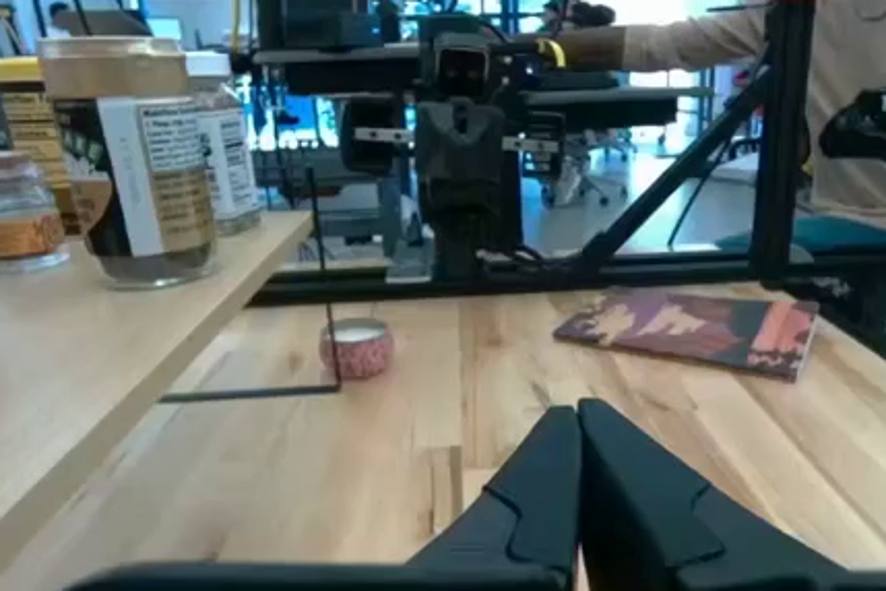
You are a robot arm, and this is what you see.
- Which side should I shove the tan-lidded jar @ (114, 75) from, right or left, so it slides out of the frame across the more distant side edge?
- Left.
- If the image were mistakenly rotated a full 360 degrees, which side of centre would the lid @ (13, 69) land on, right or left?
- Left.
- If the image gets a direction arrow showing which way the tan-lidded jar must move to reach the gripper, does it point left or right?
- Right.
